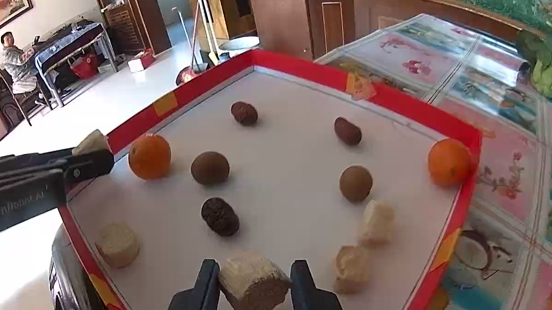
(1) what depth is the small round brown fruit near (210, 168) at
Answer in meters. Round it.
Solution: ~0.19 meters
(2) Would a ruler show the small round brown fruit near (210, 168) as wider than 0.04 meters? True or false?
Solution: false
